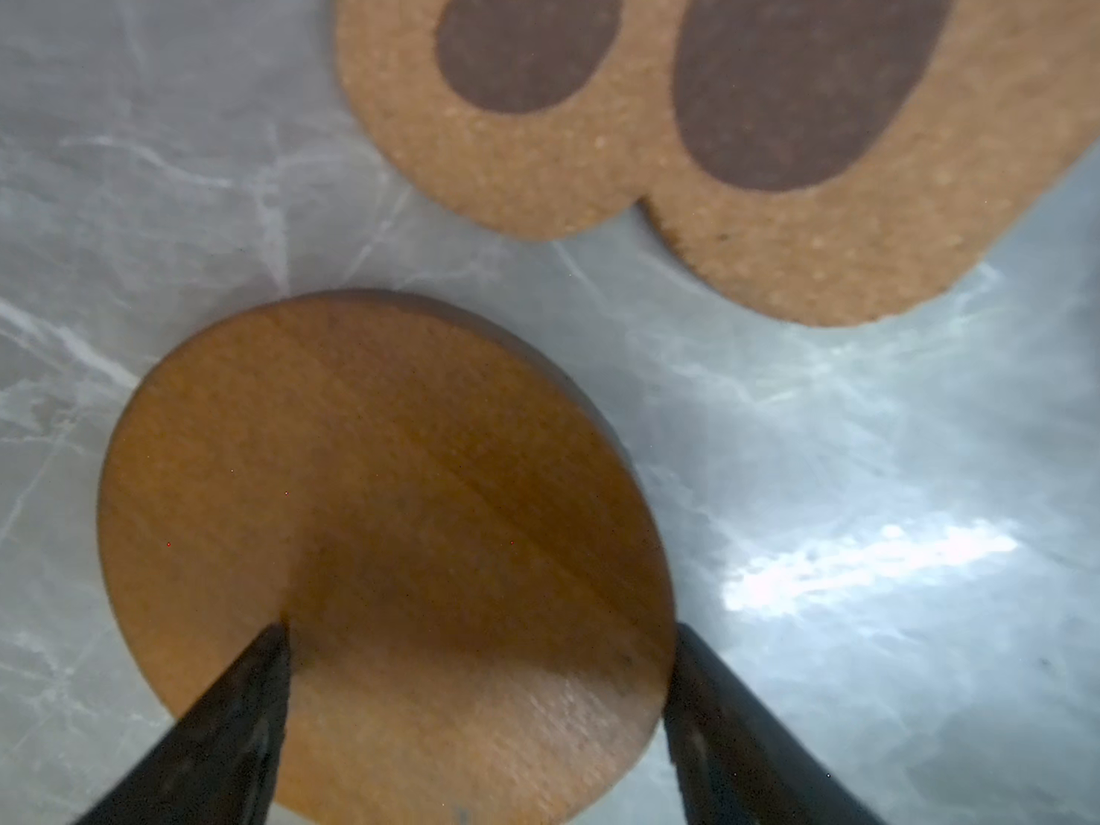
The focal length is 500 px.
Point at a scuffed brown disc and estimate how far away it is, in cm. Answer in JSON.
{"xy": [357, 476], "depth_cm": 8.4}
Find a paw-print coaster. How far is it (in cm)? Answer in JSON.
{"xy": [833, 97], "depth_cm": 6.5}
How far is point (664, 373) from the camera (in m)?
0.08
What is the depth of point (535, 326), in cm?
8.5
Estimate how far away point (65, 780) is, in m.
0.14
